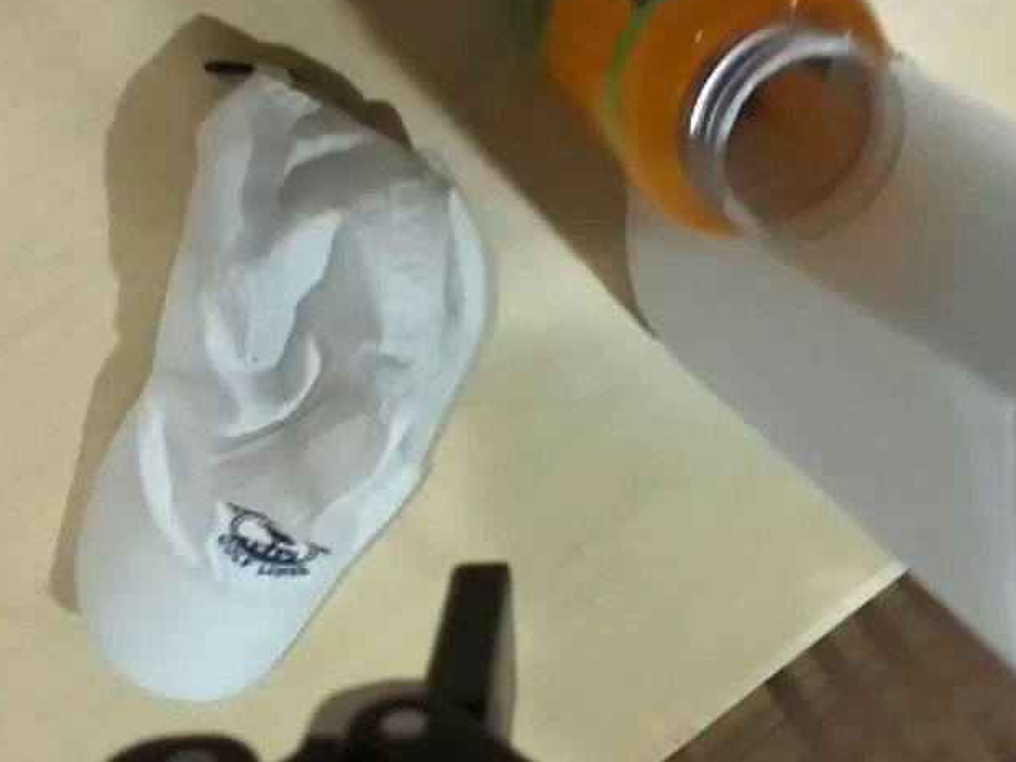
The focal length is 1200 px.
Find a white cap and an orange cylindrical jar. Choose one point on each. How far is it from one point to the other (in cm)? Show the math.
White cap: pixel (324, 319), depth ≈ 44.5 cm
Orange cylindrical jar: pixel (711, 43), depth ≈ 34.4 cm
Difference in the image plane ≈ 15.0 cm
Depth difference = 44.5 - 34.4 = 10.1 cm
Total distance = sqrt(difference in the image plane^2 + depth difference^2) = sqrt(15.0^2 + 10.1^2) = 18.1 cm
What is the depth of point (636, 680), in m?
0.72
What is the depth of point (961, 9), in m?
0.53
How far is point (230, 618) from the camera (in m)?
0.54
